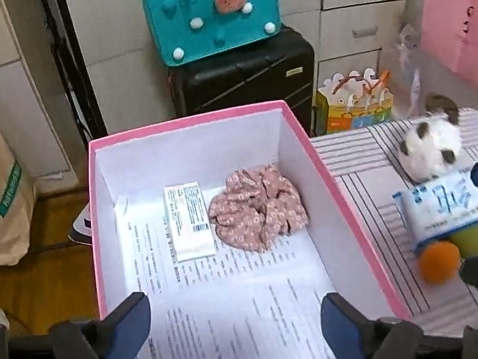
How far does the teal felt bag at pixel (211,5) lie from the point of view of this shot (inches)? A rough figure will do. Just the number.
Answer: 32
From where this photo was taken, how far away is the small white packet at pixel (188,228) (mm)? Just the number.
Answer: 422
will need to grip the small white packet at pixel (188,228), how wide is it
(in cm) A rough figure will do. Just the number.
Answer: 4
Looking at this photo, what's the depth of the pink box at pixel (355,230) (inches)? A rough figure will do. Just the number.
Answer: 12
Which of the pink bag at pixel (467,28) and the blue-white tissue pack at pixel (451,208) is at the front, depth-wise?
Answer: blue-white tissue pack
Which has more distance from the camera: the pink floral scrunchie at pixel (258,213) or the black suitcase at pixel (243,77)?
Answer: black suitcase
